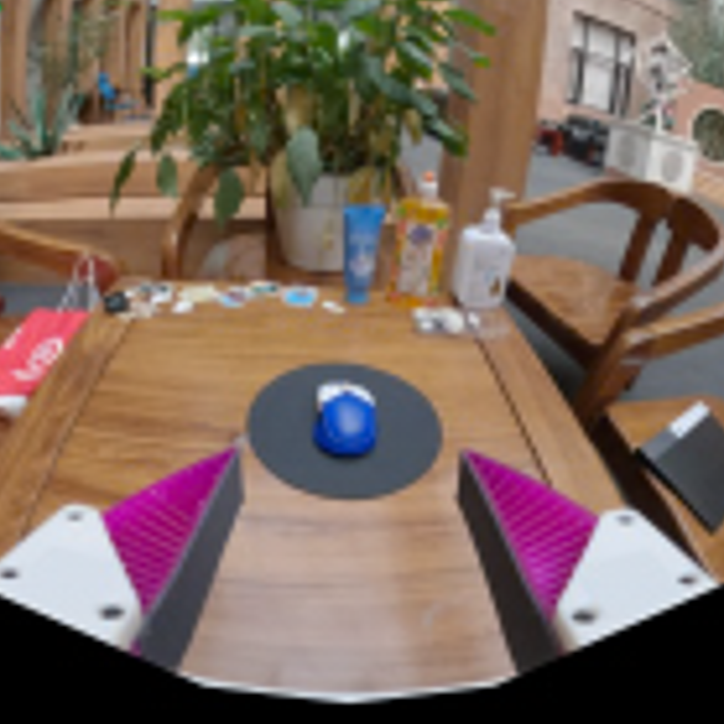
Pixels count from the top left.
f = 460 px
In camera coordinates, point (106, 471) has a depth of 15.7 in.
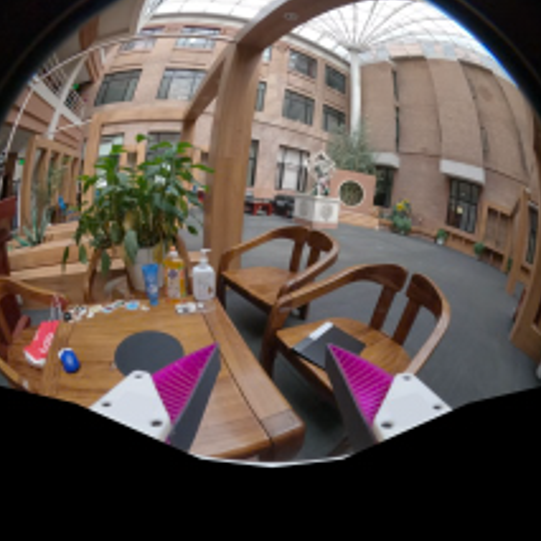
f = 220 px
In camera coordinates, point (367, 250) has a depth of 163.7 in.
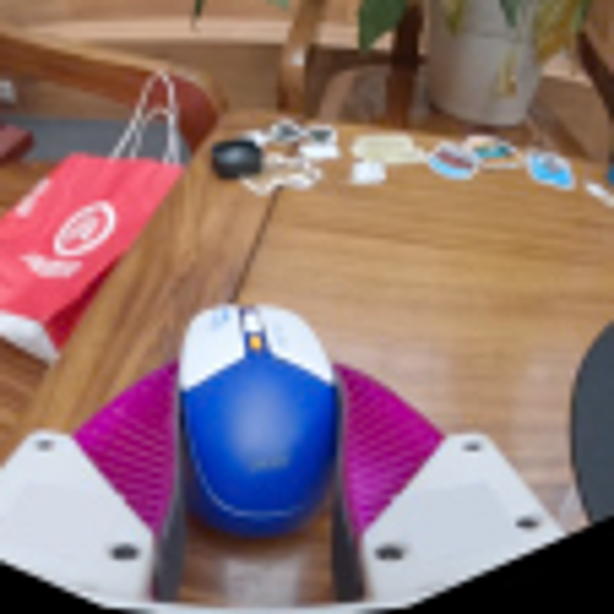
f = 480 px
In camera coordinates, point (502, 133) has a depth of 31.6 in.
